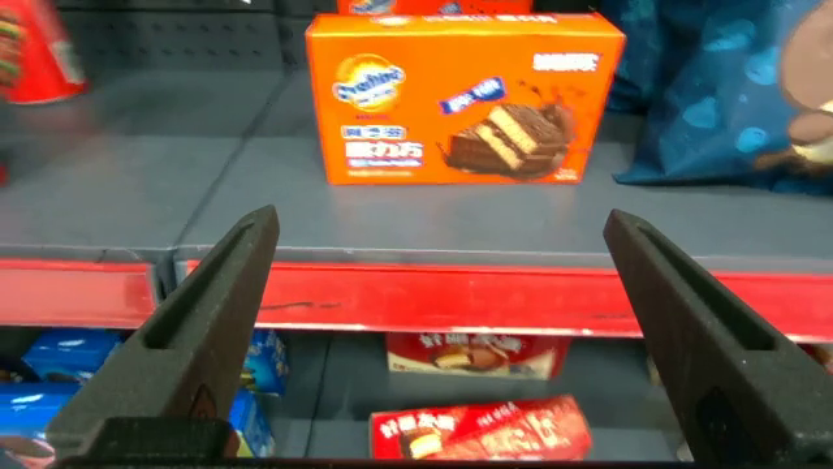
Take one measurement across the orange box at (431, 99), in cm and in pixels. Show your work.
Actual size ≈ 17.9 cm
Edges: (315, 99), (604, 99)
Apparent size = 604 - 315 = 289 px
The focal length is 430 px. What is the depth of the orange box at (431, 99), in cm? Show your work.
Depth = focal length · actual size / apparent size = 430 · 17.9 / 289 = 26.6 cm
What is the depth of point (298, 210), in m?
0.28
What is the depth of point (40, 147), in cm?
34.2
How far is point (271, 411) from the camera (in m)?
0.61
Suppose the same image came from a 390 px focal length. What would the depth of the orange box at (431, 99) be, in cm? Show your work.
Depth = focal length · actual size / apparent size = 390 · 17.9 / 289 = 24.2 cm
